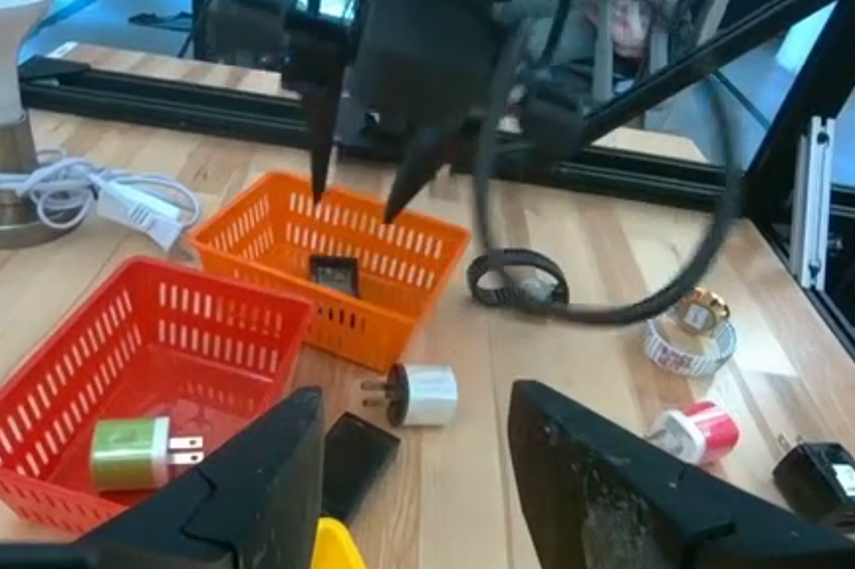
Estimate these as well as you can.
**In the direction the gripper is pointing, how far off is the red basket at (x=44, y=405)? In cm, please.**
17.3

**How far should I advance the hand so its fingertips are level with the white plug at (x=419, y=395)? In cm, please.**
21.7

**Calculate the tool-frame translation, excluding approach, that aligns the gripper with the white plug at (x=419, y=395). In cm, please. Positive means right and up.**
(1.9, -11.3)

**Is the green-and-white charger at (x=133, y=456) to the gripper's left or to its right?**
left

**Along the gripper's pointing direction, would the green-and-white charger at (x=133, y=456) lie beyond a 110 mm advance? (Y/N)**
Y

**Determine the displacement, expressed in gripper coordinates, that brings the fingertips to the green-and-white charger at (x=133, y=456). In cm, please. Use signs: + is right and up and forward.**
(-11.7, -11.3, 15.6)

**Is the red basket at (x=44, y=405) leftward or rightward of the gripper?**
left

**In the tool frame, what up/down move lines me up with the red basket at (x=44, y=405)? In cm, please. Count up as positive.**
-9.5

